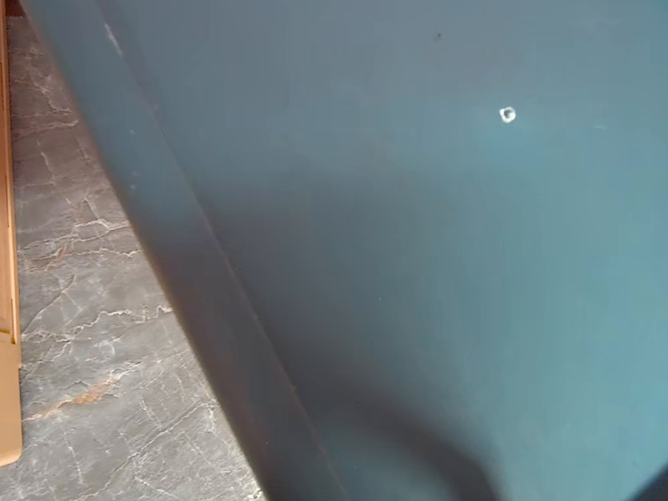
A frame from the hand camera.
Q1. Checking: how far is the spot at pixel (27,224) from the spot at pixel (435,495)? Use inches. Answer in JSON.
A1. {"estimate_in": 12.5}

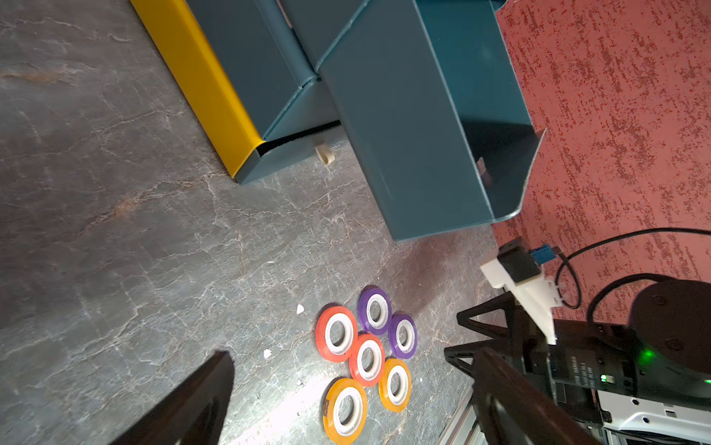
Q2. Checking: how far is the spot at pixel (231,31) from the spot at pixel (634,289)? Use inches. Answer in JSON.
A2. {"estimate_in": 33.4}

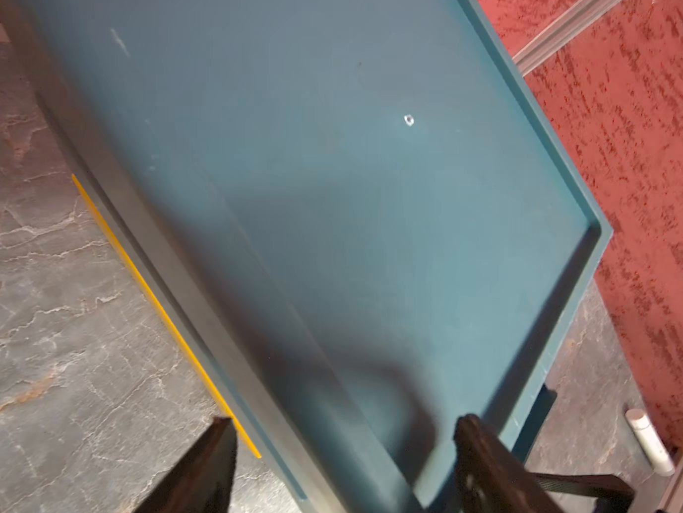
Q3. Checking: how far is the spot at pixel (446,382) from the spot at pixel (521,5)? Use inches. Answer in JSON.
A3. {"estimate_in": 24.3}

